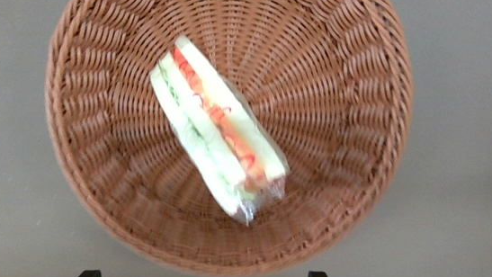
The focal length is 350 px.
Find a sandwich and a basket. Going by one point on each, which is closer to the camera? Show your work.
Sandwich: pixel (217, 129), depth ≈ 23.9 cm
Basket: pixel (115, 25), depth ≈ 28.7 cm
Compare the depths: 23.9 < 28.7
Answer: sandwich
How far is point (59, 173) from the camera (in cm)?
34.7
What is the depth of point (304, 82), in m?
0.311
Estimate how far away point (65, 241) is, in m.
0.368
